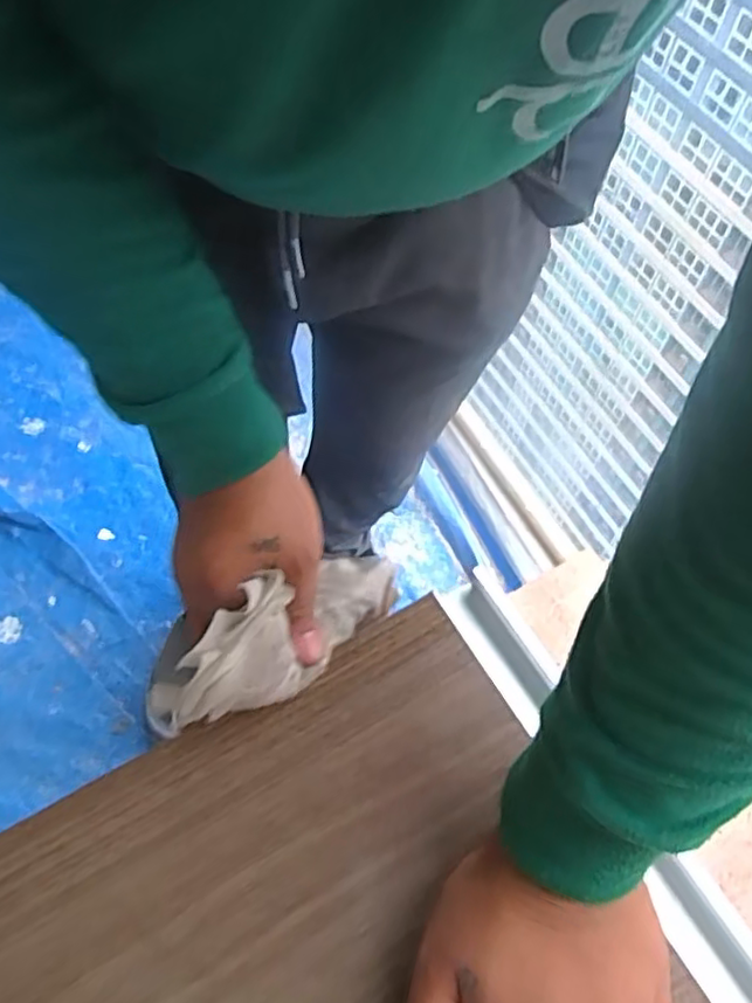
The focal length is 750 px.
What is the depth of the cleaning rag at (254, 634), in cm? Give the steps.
Opposite edges: (144, 709), (396, 568)
Physical size ≈ 15.7 cm
Size in the image = √((396 - 144)² + (709 - 568)²) = 289 px
Depth = focal length × physical size / size in the image = 750 × 15.7 / 289 = 40.7 cm
